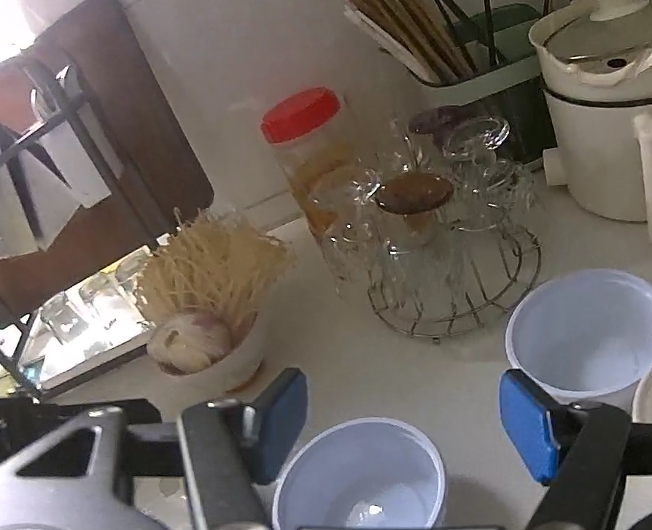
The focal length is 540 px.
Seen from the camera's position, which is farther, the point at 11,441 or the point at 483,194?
the point at 483,194

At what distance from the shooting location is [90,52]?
539mm

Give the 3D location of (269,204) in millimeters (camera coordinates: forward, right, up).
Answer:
(705, -75, 78)

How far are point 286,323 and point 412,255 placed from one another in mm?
196

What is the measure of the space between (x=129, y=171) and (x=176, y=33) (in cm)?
16.9

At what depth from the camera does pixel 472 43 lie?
0.55 metres

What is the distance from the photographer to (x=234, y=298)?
1.576ft

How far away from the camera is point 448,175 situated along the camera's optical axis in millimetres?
430

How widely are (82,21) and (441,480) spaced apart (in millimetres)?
580

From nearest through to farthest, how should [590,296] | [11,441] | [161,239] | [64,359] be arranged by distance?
[11,441] < [590,296] < [161,239] < [64,359]

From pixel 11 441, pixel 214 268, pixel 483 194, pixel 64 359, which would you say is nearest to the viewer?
pixel 11 441

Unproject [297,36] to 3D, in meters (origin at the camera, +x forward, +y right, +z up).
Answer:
(0.587, -0.038, 0.263)

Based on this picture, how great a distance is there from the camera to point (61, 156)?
497 millimetres

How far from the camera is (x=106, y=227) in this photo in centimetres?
59.7

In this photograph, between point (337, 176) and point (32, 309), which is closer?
point (337, 176)

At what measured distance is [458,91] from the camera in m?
0.52

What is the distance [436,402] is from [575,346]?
11.7 centimetres

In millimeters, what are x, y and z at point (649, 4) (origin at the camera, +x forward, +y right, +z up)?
(366, 272, 227)

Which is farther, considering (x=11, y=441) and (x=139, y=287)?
(x=139, y=287)

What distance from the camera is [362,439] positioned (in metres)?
0.37

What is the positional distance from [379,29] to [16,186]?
0.41 m

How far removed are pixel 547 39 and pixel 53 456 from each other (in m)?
0.47

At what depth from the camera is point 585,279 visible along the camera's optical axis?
37.3 centimetres
